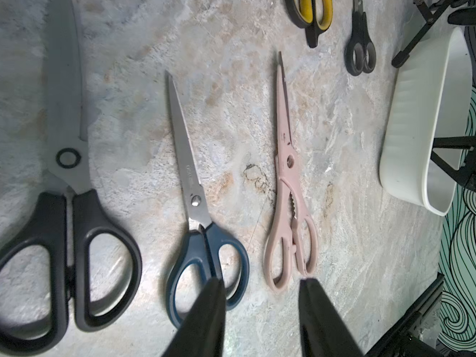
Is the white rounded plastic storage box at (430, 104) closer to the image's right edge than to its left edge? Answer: Yes
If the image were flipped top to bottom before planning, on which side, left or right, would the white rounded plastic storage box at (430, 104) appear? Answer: Right
